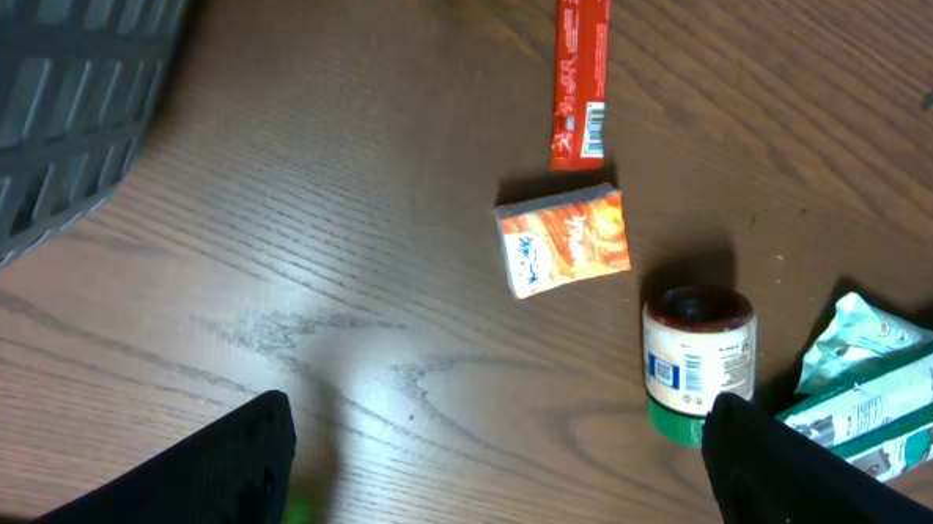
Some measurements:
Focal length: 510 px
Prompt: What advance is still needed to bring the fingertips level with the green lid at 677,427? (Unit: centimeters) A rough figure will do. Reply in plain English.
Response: Measured along the approach axis, the fingertips are short of the green lid at 677,427 by 17 centimeters.

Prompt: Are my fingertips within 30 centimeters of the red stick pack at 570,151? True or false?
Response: True

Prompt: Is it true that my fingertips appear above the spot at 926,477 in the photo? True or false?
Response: True.

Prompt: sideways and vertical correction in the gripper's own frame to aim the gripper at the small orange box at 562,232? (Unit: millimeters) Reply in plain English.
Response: The in-plane displacement from the gripper axis to the small orange box at 562,232 amounts to 39 millimeters to the right and 52 millimeters down.

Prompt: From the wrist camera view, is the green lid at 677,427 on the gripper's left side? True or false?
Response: False

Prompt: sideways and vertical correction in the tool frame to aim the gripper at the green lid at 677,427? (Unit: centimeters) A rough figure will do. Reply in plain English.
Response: The in-plane displacement from the gripper axis to the green lid at 677,427 amounts to 12 centimeters to the right and 17 centimeters down.

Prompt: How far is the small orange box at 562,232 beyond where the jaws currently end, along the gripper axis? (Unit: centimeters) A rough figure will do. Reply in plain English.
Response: The remaining forward travel before the fingers are even with the small orange box at 562,232 is 20 centimeters.

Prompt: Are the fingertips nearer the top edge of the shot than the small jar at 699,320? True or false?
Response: False.

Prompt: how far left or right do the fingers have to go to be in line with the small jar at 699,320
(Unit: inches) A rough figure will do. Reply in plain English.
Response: The lateral move that lines the hand up with the small jar at 699,320 is 5 inches to the right.

